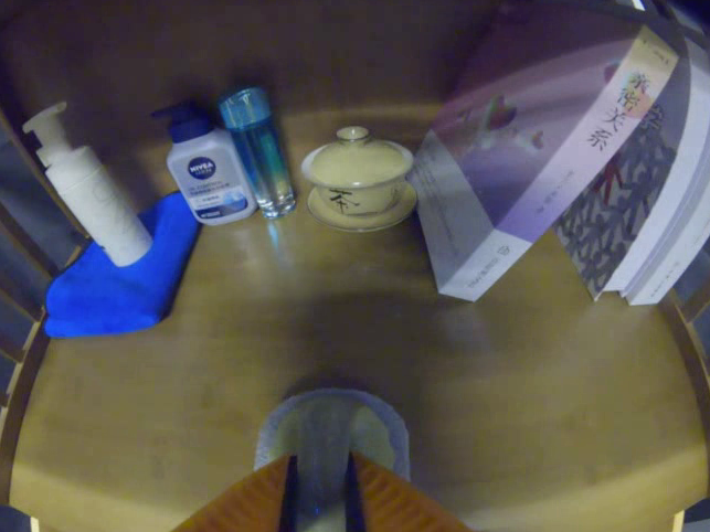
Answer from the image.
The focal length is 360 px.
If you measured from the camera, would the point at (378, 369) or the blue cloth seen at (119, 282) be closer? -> Should be the point at (378, 369).
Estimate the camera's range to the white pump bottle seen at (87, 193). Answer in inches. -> About 8.5 inches.
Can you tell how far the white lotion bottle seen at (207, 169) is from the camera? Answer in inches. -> I'd say 10.3 inches.
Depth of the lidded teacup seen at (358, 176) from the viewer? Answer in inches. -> 9.4 inches, roughly.
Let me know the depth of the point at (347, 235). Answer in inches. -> Estimated at 11.3 inches.
